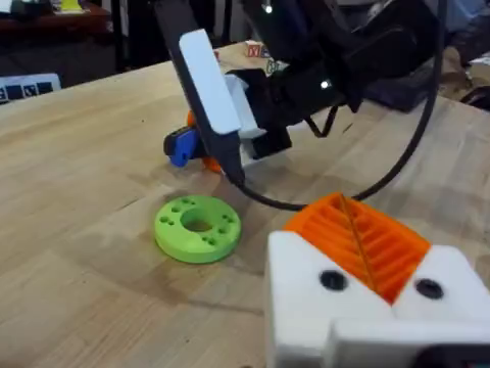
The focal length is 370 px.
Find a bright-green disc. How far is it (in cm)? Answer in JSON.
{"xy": [197, 226], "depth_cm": 40.2}
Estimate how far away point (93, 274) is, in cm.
33.9
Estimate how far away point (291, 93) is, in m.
0.37
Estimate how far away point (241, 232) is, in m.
0.41
